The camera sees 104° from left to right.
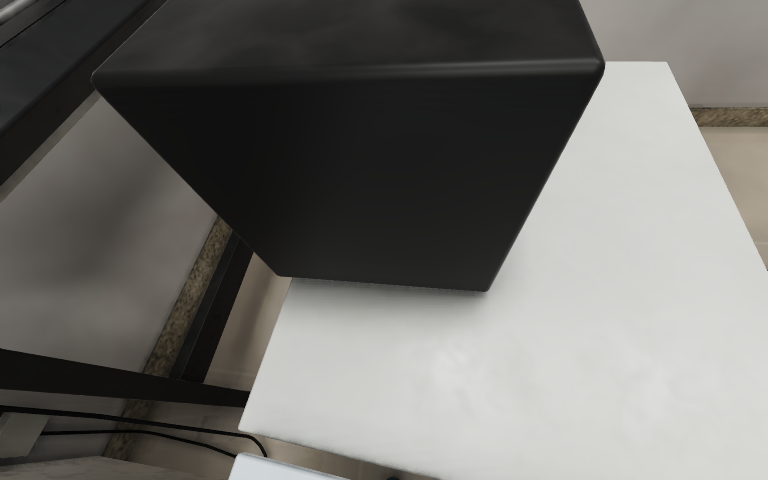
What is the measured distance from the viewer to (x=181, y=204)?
104.3 cm

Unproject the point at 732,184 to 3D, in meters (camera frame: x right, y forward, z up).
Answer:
(1.334, 1.160, 0.213)

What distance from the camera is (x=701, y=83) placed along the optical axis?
1.18 metres

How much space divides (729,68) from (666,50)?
0.863 ft

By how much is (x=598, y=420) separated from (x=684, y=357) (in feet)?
0.31

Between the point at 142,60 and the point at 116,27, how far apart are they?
34.2 cm

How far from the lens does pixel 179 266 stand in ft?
3.44

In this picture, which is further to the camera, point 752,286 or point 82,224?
point 82,224

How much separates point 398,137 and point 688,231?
0.35 meters

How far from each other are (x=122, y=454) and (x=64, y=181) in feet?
2.53

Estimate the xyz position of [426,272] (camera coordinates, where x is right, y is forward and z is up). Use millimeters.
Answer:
(37, 266, -29)

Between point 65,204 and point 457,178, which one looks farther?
point 65,204

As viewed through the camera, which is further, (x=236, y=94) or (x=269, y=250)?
(x=269, y=250)

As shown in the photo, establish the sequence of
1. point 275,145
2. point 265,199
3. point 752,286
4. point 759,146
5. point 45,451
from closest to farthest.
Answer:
1. point 275,145
2. point 265,199
3. point 752,286
4. point 45,451
5. point 759,146

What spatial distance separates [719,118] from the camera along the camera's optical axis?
1.28m

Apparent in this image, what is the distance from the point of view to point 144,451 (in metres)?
0.90

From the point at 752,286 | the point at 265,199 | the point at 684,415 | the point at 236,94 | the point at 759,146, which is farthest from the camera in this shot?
the point at 759,146

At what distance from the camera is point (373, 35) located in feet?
0.42

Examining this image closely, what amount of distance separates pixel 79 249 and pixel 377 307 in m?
0.87

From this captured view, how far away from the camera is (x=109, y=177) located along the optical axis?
806 mm

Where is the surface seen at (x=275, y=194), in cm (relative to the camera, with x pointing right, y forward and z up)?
(-6.9, 19.3, 2.9)

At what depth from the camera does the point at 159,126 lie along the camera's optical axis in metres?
0.15

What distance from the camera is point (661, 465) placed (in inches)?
8.62
